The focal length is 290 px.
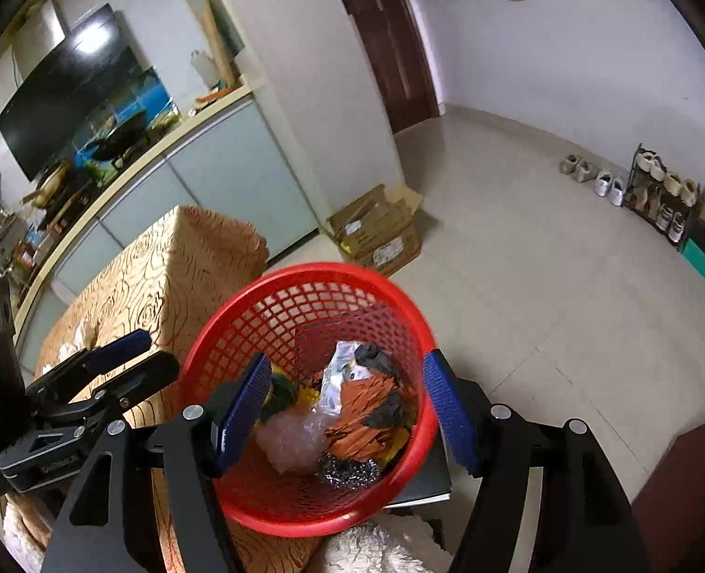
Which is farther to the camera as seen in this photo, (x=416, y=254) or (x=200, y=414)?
(x=416, y=254)

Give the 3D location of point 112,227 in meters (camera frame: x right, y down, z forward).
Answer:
(-0.918, -0.226, 0.786)

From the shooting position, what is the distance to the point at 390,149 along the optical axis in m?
0.932

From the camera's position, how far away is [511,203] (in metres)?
1.099

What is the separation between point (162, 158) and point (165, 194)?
0.138 meters

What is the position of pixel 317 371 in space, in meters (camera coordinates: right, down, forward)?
(-0.037, 0.092, 0.299)

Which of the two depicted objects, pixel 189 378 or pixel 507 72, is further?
pixel 507 72

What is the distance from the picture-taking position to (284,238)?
1.260m

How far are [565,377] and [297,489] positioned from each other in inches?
31.96

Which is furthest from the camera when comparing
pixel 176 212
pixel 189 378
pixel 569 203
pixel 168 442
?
pixel 569 203

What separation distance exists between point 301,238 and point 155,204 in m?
0.722

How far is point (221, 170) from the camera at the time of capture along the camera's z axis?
36.27 inches

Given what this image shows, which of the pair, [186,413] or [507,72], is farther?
[507,72]

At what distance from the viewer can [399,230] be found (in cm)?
96.3

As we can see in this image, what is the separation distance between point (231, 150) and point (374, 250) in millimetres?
643

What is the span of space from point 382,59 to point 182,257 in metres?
1.858

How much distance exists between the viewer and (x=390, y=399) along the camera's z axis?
19.2 cm

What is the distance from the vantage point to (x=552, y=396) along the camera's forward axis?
62.5cm

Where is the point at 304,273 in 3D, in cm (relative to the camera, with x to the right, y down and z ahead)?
(-4.0, -1.1, 23.6)

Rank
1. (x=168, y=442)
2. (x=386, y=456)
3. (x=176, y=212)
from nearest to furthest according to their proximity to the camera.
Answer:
(x=168, y=442)
(x=386, y=456)
(x=176, y=212)

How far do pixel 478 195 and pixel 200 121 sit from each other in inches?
47.39

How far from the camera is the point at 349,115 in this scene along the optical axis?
0.779 meters

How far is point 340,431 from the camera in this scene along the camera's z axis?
203 millimetres
